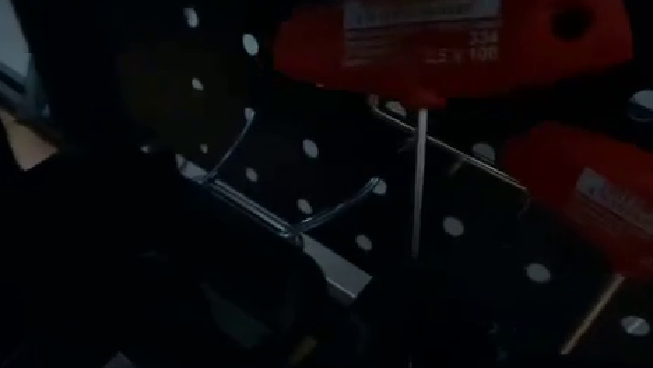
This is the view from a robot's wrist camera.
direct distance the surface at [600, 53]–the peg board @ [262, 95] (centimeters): 12
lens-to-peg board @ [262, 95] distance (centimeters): 18
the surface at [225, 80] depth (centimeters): 19
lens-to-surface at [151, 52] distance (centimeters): 21
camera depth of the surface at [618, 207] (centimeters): 9
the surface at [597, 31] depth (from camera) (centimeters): 9
